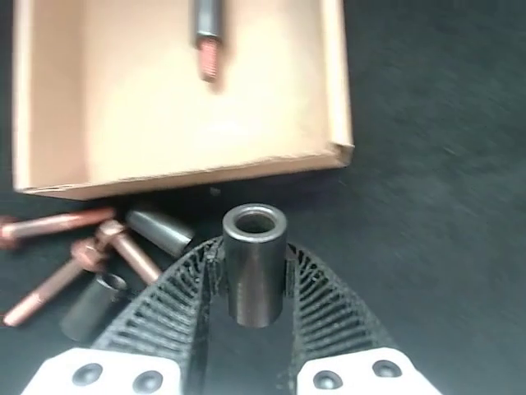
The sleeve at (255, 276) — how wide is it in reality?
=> ~19 mm
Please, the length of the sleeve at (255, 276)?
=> ~42 mm
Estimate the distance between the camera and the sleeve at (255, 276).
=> ~112 mm
